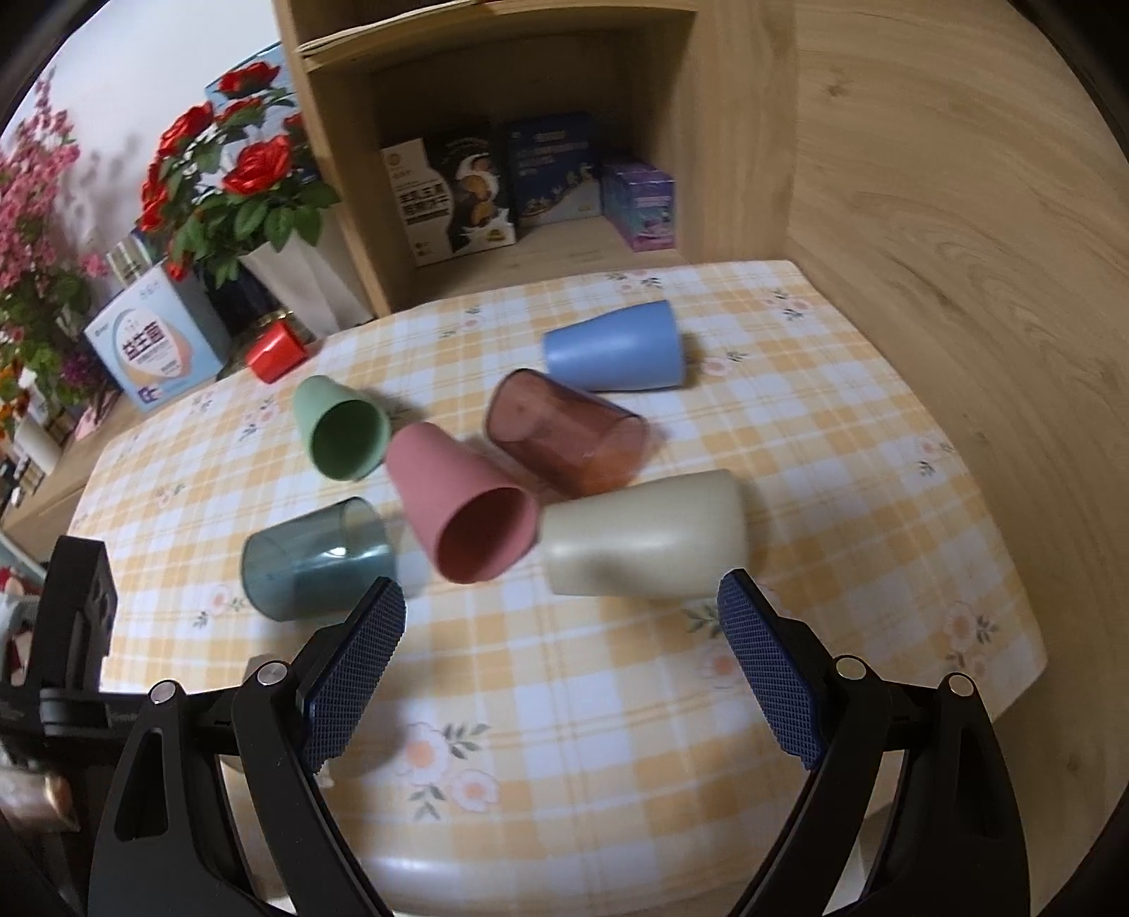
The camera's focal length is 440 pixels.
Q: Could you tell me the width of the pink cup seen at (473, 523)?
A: roughly 6.0 centimetres
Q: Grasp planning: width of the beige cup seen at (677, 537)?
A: roughly 5.8 centimetres
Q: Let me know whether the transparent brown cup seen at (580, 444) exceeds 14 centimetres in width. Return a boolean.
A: false
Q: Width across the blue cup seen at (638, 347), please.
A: roughly 6.1 centimetres
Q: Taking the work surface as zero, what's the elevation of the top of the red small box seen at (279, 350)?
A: roughly 5.5 centimetres
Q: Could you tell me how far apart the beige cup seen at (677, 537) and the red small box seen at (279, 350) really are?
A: roughly 48.8 centimetres
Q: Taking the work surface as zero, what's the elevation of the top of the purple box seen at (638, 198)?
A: roughly 9.0 centimetres
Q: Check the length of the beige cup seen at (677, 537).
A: roughly 10.2 centimetres
